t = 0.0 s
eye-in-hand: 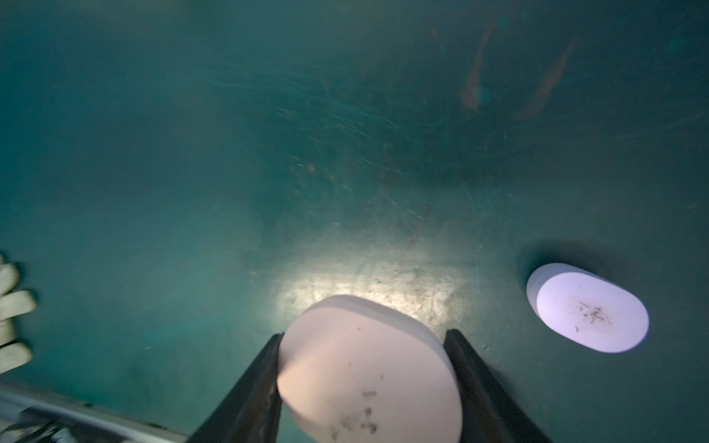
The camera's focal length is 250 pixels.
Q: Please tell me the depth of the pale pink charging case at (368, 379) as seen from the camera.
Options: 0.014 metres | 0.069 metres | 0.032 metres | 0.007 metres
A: 0.069 metres
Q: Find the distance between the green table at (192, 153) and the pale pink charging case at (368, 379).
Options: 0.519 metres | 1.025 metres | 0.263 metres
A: 0.263 metres
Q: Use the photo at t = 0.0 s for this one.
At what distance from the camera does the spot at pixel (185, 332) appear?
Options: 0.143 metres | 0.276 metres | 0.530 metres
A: 0.276 metres
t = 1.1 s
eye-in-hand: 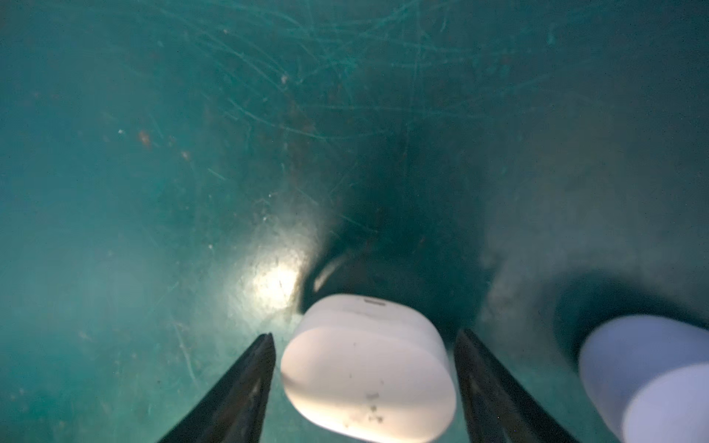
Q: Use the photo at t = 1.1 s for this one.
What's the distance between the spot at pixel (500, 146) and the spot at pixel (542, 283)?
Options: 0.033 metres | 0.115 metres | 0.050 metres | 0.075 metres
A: 0.050 metres
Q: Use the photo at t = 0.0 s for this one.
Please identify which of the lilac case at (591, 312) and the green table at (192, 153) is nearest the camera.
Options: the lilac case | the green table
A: the lilac case
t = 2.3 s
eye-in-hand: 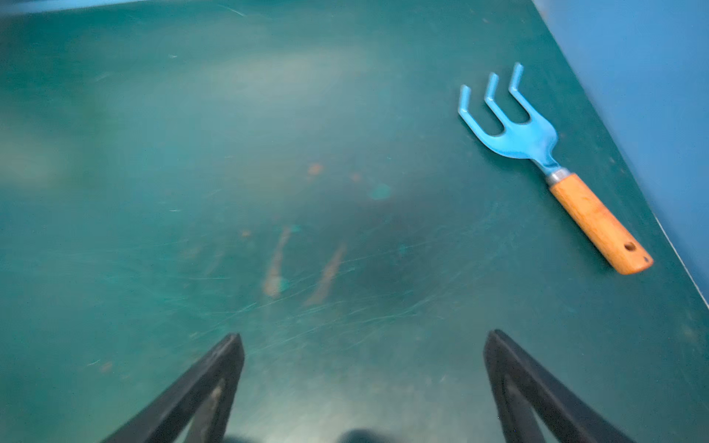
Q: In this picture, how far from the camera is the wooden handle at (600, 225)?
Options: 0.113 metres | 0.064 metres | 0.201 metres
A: 0.201 metres
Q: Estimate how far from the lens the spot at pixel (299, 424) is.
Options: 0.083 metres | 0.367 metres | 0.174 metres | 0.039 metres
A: 0.174 metres
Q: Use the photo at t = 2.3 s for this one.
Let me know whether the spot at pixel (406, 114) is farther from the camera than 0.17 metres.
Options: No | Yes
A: Yes
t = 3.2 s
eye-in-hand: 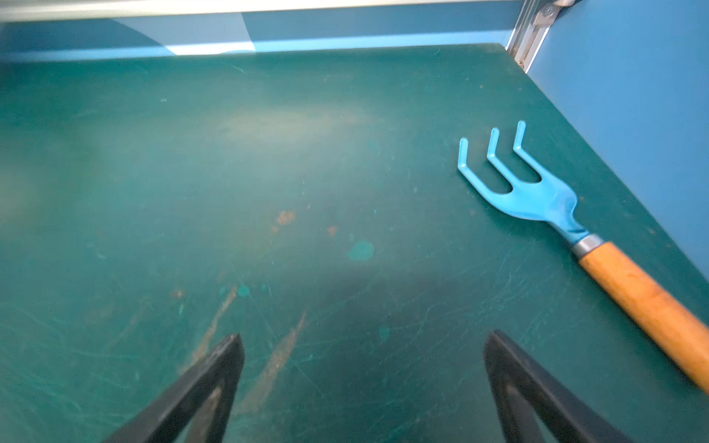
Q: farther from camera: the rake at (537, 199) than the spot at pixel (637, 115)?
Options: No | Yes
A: No
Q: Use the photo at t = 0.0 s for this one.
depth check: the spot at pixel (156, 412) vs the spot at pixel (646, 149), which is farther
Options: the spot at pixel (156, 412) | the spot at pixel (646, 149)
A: the spot at pixel (156, 412)
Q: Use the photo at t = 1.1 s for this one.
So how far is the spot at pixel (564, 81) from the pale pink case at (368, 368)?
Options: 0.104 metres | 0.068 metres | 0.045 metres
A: 0.104 metres
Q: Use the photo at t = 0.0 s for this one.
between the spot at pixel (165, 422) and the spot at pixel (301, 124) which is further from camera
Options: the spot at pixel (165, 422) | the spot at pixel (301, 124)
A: the spot at pixel (165, 422)
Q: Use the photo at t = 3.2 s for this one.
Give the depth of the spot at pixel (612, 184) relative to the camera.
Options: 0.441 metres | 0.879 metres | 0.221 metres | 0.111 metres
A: 0.221 metres
